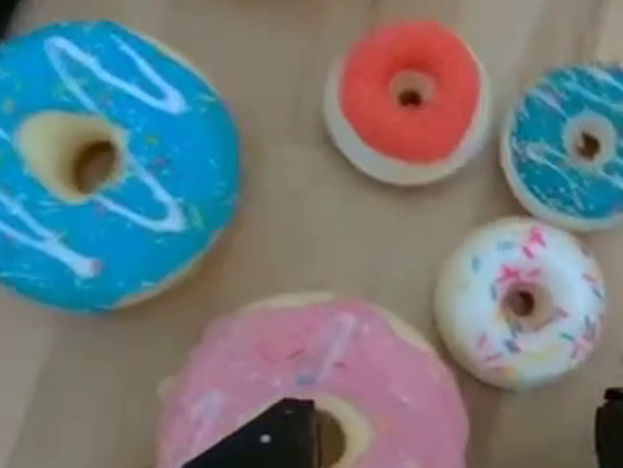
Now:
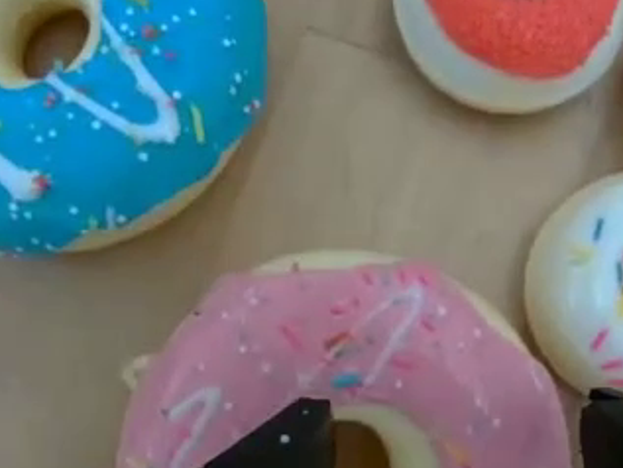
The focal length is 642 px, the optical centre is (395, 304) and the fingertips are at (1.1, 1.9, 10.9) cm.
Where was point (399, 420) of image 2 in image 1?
[344, 405]
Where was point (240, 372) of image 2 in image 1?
[233, 380]
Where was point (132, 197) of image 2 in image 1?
[155, 269]
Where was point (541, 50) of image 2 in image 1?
[427, 143]
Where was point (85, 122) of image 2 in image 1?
[122, 223]
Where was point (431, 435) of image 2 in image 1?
[366, 413]
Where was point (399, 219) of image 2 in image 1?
[342, 265]
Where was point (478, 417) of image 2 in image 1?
[394, 399]
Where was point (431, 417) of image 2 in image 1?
[364, 402]
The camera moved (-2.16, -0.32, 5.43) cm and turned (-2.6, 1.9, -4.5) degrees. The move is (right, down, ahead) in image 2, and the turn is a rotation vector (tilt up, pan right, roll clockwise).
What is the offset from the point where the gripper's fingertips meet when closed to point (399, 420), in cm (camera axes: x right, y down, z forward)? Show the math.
In image 1: (344, 405)
Lens distortion: small
Corrected for the turn = (344, 405) rotated by (2.6, -1.9, 4.5) degrees = (316, 371)
Shift in x = 316 - 399 = -83 px
Pixels from centre = 316 - 395 = -79 px
Depth = (focal length * move right - pixels from centre * move ahead) / shift = (642 * (-2.16) - (-79) * 5.43) / (-83) = (-1386.72 - (-428.97)) / (-83) = -957.75 / (-83) = 11.5 cm
Right of the camera = (x - centre x) * depth / focal length = (399 - 395) * 11.5 / 642 = 0.1 cm
Down from the camera = (y - centre y) * depth / focal length = (420 - 304) * 11.5 / 642 = 2.1 cm
Offset = (right, down, depth) - fingertips = (0.1, 2.1, 11.5) - (1.1, 1.9, 10.9) = (-1.0, 0.2, 0.6) cm
Between the fingers? maybe
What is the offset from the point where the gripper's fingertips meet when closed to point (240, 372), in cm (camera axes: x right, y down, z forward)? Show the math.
In image 1: (233, 380)
Lens distortion: small
Corrected for the turn = (233, 380) rotated by (2.6, -1.9, 4.5) degrees = (206, 337)
Shift in y = 337 - 372 = -35 px
Pixels from centre = 337 - 304 = 33 px
Depth = (focal length * move down - pixels from centre * move ahead) / shift = (642 * (-0.32) - 33 * 5.43) / (-35) = (-205.44 - 179.19) / (-35) = -384.63 / (-35) = 11.0 cm
Right of the camera = (x - centre x) * depth / focal length = (240 - 395) * 11.0 / 642 = -2.7 cm
Down from the camera = (y - centre y) * depth / focal length = (372 - 304) * 11.0 / 642 = 1.2 cm
Offset = (right, down, depth) - fingertips = (-2.7, 1.2, 11.0) - (1.1, 1.9, 10.9) = (-3.8, -0.7, 0.1) cm
Between the fingers? maybe
